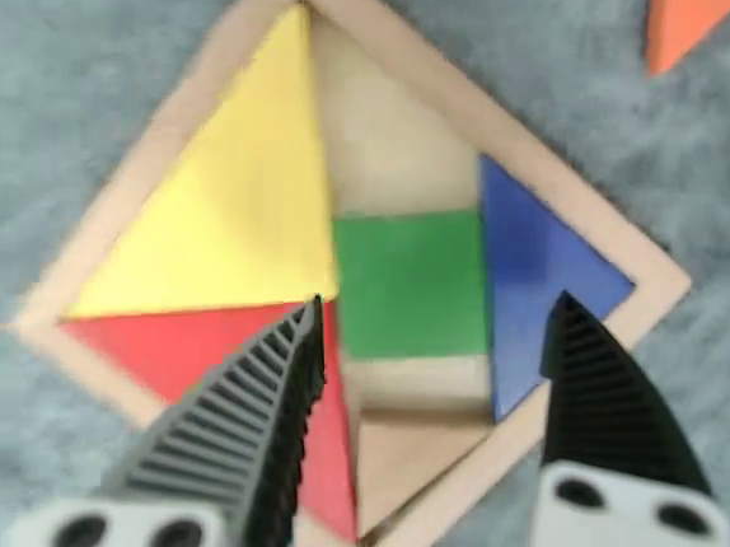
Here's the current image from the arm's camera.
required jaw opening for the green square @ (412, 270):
3.2 cm
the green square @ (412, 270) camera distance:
13.0 cm
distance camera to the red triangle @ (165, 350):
14.2 cm
